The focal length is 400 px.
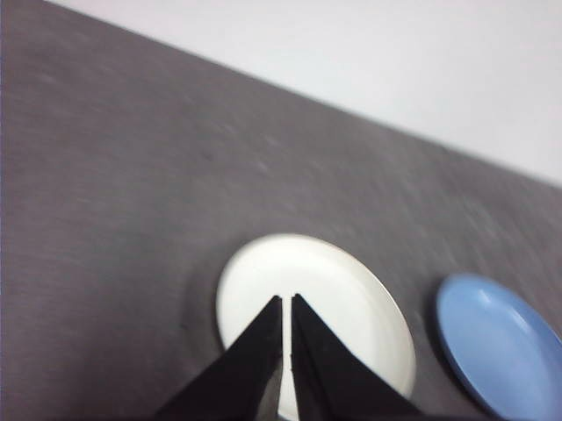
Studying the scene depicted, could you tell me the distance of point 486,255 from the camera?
63.2cm

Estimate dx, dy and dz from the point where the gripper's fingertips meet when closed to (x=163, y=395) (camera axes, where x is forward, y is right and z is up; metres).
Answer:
(0.175, -0.093, -0.108)

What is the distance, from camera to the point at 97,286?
33.4 centimetres

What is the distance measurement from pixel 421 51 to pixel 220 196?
49.7 centimetres

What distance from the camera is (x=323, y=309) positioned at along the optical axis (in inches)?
16.42

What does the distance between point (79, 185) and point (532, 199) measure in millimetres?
888

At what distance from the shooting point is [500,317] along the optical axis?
523mm

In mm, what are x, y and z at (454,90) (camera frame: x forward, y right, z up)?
(797, 332, 240)

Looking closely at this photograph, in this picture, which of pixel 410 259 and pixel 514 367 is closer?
pixel 514 367

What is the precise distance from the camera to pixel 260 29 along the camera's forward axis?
67.3cm

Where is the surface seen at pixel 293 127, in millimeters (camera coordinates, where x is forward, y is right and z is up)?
(660, 10, 138)

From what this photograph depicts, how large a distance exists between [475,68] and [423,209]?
0.33 meters

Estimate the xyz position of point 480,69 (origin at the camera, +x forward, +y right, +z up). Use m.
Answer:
(0.772, 0.371, 0.272)

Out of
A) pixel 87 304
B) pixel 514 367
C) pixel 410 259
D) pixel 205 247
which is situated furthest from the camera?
pixel 410 259

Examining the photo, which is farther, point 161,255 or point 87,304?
point 161,255

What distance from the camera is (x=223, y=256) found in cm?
41.4

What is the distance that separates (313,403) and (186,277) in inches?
12.31

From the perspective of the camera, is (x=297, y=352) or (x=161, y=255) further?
(x=161, y=255)

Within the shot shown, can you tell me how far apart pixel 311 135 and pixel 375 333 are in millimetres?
363

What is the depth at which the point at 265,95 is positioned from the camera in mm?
700

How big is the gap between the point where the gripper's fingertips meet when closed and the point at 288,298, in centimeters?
29.1

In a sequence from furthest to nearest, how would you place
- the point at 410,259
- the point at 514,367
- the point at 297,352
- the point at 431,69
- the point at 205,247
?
1. the point at 431,69
2. the point at 410,259
3. the point at 514,367
4. the point at 205,247
5. the point at 297,352

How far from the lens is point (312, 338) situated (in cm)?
9.3

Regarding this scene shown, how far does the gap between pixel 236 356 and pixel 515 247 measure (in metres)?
0.73

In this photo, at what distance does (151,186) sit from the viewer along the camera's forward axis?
439 mm

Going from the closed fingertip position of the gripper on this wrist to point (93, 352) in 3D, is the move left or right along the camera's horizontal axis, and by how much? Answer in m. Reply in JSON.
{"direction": "left", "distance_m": 0.145}

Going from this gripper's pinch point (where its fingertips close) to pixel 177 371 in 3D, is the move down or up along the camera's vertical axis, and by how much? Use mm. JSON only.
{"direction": "down", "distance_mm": 97}
